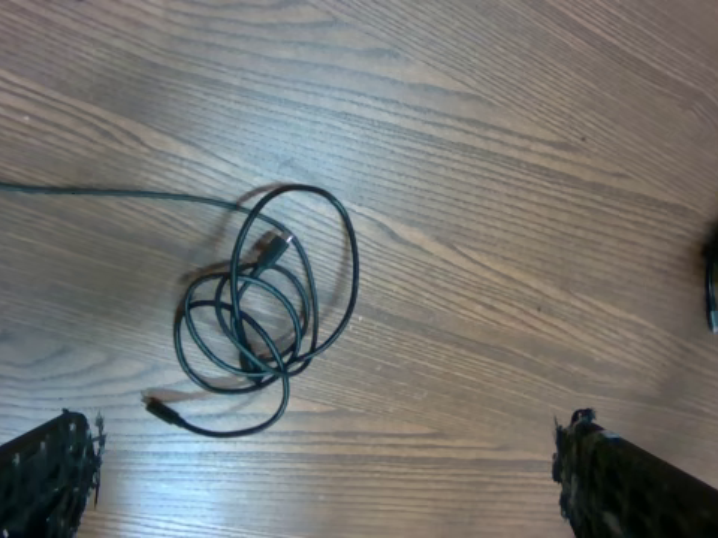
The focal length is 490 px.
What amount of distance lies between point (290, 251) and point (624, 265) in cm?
33.1

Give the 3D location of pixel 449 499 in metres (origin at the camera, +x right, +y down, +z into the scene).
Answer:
(0.086, 0.220, 0.466)

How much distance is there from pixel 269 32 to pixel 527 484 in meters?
0.475

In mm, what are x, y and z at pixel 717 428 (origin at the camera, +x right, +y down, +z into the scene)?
(413, 184, 578)

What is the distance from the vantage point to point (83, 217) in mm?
316

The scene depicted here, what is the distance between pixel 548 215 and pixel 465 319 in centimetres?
11.9

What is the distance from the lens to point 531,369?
1.541ft

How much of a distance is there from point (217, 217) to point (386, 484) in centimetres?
28.0

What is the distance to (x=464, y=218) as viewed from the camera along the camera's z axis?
415 mm

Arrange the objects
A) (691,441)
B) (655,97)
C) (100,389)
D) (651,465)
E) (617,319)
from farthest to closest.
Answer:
(691,441) → (617,319) → (655,97) → (100,389) → (651,465)

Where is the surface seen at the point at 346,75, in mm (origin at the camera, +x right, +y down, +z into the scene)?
(-10, -143, 360)

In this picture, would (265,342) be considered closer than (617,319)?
Yes

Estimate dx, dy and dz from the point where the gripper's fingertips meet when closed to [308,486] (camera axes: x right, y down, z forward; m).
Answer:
(-0.037, 0.152, 0.317)

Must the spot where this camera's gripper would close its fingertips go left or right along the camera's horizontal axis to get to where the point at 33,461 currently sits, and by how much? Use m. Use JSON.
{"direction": "left", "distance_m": 0.047}

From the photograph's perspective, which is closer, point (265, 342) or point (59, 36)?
point (59, 36)

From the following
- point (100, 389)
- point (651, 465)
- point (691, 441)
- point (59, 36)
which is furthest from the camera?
point (691, 441)

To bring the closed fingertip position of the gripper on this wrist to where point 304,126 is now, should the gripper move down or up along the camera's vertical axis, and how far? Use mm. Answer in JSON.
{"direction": "up", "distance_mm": 139}

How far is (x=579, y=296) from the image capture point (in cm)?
47.3

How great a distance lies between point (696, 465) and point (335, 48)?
1.991 ft

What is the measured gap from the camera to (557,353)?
1.565 ft

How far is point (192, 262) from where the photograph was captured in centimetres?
34.6

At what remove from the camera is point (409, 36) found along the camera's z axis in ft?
1.215

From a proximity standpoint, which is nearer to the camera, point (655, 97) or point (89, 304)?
point (89, 304)

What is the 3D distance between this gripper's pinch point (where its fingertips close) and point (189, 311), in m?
0.276

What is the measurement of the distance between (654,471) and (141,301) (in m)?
0.331

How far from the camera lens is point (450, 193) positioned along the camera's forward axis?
406 mm

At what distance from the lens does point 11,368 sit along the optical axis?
1.041 ft
